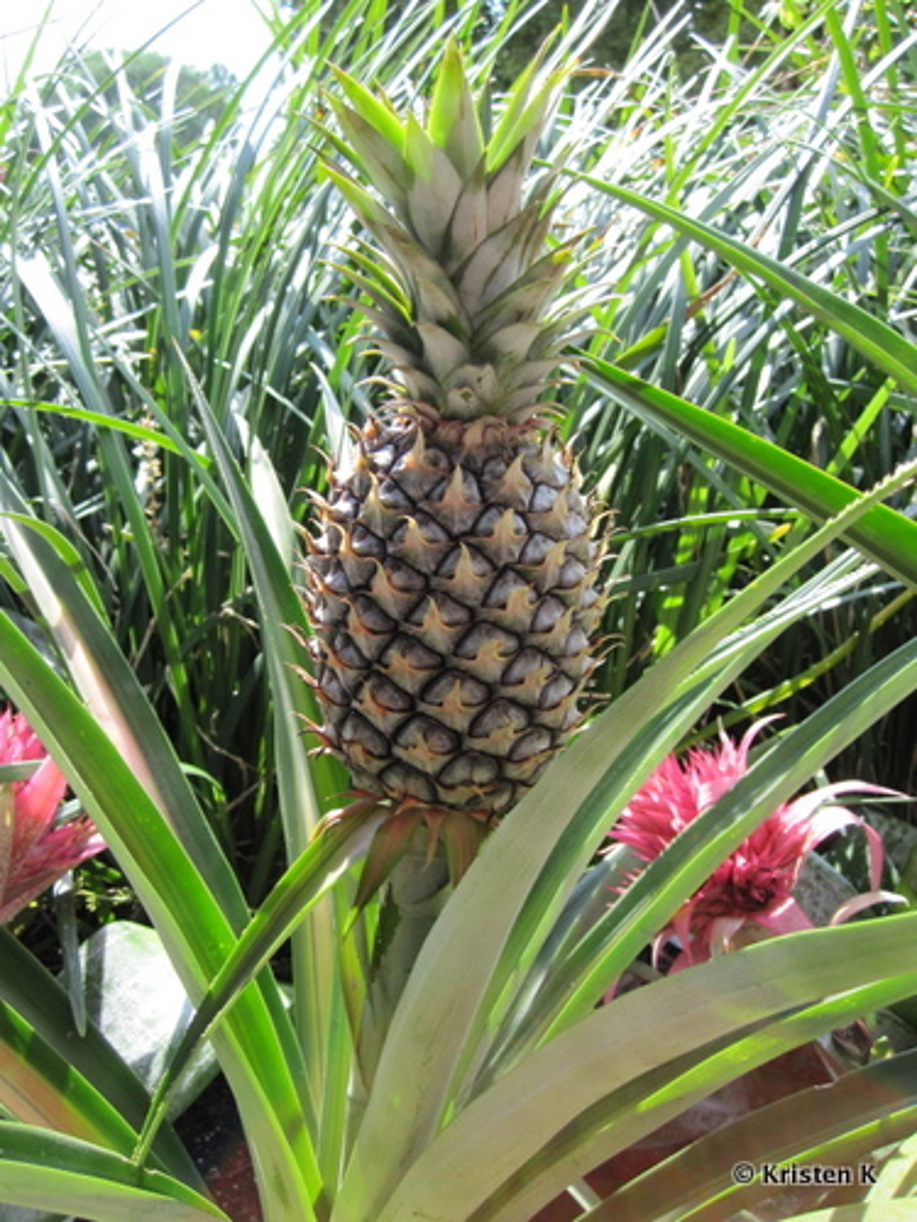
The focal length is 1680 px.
Input: How far is the pineapple located at (453, 470) from where the picture was taken?
A: 32.5cm B: 125.1cm C: 63.7cm
Output: C
Input: Quick check: how far is the pineapple stem located at (404, 937) from the pineapple located at (453, 470)?
A: 30.3cm B: 19.9cm
Output: B
Input: How far back from the lens is the pineapple crown located at (460, 243)?
A: 64.3cm B: 109.4cm C: 37.8cm
Output: A
Input: the depth at the pineapple stem located at (404, 937)?
A: 69.6cm B: 141.6cm
Output: A
Input: Tell me the distance between the pineapple crown located at (460, 243) and the pink bromeliad flower located at (754, 861).
A: 16.9cm B: 31.4cm C: 9.1cm
Output: B
Input: How far does the camera sit from the point at (382, 147)?
A: 111.9cm B: 63.5cm C: 197.3cm D: 347.8cm
Output: B
Input: Please report the distance between the lens and the pink bromeliad flower located at (754, 861).
A: 76.6cm B: 112.7cm
Output: A
Input: How far away does the point at (482, 348) sit from the point where this was shot?
A: 112.2cm B: 64.7cm
Output: B
